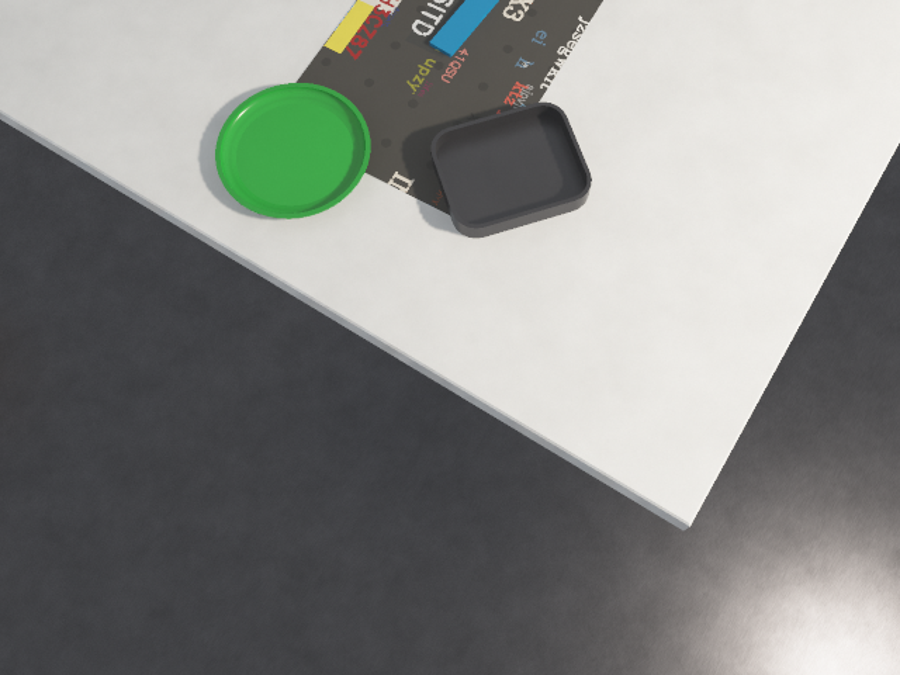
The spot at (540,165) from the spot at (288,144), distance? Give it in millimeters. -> 251 mm
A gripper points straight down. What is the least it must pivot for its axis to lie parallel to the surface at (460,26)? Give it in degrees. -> 90 degrees
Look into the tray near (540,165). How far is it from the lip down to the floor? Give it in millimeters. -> 17 mm
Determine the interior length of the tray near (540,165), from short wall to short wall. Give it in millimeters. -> 130 mm
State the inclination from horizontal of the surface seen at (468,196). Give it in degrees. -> 0 degrees
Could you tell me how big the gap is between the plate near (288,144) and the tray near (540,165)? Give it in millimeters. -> 60 mm
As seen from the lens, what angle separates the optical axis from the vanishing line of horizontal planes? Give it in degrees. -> 70 degrees
